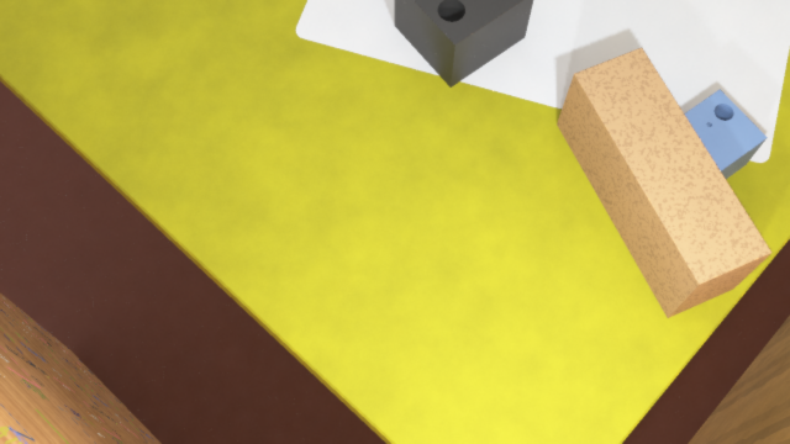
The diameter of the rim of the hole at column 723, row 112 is 1.7 centimeters.
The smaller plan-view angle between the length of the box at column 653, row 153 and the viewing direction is 24 degrees.
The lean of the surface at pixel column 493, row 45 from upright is 0 degrees.
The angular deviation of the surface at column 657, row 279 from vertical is 0 degrees.
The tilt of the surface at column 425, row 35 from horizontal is 90 degrees.
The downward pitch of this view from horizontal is 67 degrees.
